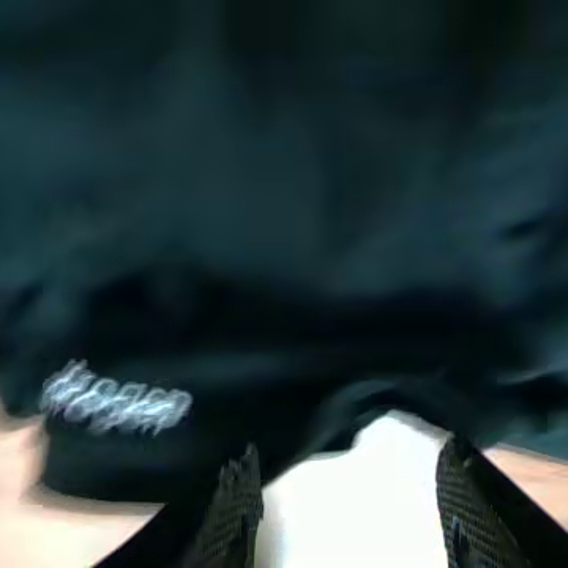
Question: In this wrist-cam shot, is the compactly black T-shirt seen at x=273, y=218 on the left or the right side of the fingers?
Answer: left

Question: What advance is still needed to bring the fingertips level with the compactly black T-shirt? Report lengths in metres. No need to be exact. Number only.
Answer: 0.07

